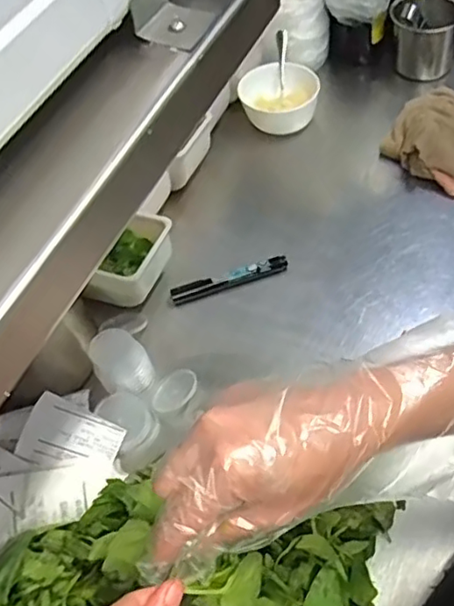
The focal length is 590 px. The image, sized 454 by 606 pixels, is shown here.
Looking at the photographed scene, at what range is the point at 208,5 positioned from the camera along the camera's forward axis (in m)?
0.364

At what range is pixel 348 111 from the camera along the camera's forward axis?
937 millimetres

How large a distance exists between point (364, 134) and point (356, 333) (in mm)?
447

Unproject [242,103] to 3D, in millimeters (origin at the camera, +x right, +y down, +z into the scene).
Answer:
(30, -262, 829)

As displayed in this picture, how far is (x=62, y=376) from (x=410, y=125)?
52.0cm

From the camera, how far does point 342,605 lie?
0.415 m

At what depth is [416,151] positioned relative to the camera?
0.716 m

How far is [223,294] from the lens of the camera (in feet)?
2.226

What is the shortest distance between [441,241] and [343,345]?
18.4 centimetres

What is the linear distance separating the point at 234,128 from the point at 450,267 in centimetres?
36.4

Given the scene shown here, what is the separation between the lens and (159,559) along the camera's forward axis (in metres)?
0.306

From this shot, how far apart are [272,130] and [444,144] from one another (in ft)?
0.803

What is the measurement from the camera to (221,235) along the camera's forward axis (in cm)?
77.0

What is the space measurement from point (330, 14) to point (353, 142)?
0.586ft

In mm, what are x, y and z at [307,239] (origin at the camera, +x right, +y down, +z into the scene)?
(101, -72, 705)

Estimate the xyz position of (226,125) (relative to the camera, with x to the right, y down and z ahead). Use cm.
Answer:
(1.0, -23.5, 84.2)

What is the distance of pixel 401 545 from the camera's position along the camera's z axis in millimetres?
489

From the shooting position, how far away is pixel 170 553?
11.79 inches
